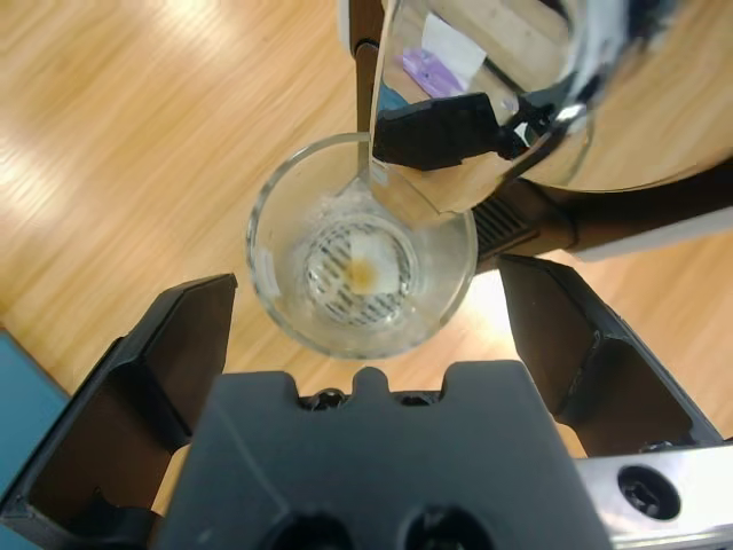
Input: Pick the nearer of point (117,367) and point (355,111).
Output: Point (117,367) is the nearer one.
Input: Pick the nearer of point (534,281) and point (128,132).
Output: Point (534,281) is the nearer one.
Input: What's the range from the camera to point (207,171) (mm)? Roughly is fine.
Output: Roughly 213 mm from the viewpoint.
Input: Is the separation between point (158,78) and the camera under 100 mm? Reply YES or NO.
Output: NO
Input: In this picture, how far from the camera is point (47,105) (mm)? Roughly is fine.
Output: It's 209 mm away.
